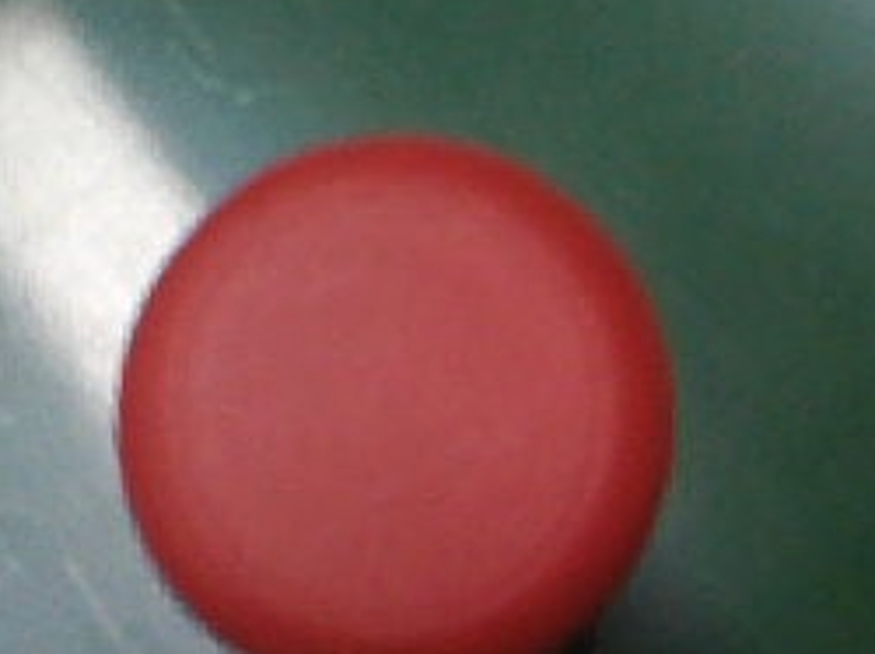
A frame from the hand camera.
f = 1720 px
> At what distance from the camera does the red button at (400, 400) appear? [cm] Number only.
10.2
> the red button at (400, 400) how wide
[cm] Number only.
3.3
